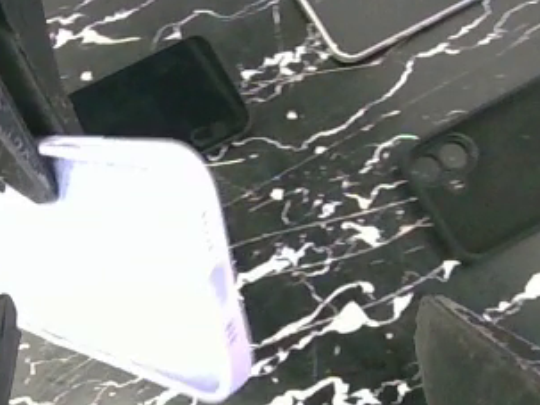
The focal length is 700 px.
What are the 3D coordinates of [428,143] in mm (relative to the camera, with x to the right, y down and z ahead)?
(90, -33, 407)

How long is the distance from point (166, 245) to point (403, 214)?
0.227 m

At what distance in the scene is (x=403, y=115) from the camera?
0.414 meters

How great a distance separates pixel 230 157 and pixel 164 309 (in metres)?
0.206

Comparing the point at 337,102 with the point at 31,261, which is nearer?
the point at 31,261

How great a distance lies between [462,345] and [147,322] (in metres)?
0.119

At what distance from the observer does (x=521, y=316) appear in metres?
0.384

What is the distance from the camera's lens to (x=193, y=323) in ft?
0.652

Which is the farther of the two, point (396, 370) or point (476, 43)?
point (476, 43)

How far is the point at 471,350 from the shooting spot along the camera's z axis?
0.117m

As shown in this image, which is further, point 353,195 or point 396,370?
point 353,195

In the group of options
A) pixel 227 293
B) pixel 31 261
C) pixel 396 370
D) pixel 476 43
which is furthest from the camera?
pixel 476 43

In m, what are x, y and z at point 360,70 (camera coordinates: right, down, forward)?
(0.053, -0.078, 0.421)

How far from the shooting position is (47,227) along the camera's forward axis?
235mm

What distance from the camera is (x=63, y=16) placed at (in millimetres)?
427

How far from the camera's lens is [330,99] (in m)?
0.416

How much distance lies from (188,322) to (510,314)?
24.0 centimetres

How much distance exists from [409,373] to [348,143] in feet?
0.435

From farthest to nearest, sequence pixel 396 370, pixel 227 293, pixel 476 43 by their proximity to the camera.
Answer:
1. pixel 476 43
2. pixel 396 370
3. pixel 227 293

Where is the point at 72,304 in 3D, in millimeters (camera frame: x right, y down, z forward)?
(-70, 36, 243)

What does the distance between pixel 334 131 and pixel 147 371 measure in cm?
22.7

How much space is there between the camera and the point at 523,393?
0.320 ft

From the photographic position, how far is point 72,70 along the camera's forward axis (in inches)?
16.45
